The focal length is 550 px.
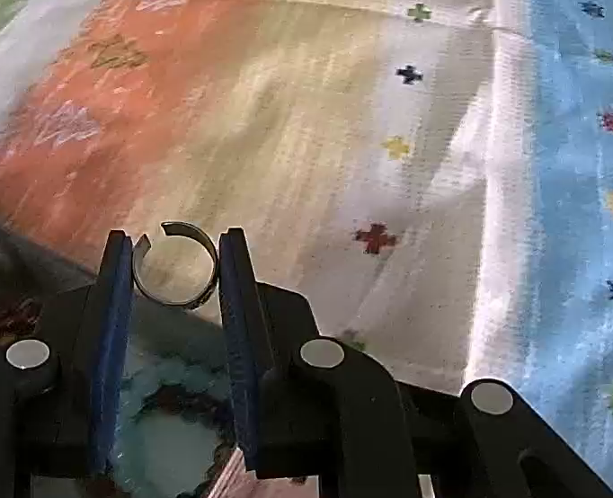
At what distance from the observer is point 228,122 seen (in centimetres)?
30.7

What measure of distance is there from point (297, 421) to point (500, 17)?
35.0cm

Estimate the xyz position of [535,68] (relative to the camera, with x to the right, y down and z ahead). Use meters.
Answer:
(0.154, -0.106, 0.327)

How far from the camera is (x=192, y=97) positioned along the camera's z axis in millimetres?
317

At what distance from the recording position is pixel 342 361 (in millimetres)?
85

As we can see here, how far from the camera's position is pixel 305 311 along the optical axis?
10.1cm

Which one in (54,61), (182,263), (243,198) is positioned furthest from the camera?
(54,61)

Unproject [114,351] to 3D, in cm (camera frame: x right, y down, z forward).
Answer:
(-3.0, 1.8, 8.5)

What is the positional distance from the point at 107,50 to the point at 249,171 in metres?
0.146

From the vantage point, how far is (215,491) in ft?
0.470

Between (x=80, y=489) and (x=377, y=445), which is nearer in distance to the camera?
(x=377, y=445)

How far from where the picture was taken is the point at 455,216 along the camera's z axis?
0.277 metres

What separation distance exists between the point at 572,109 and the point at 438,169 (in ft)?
0.351

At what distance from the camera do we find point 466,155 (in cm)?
29.6

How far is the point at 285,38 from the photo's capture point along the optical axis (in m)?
0.342

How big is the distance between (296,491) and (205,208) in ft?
0.484

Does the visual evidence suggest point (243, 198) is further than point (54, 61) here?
No

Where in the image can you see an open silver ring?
(176, 277)
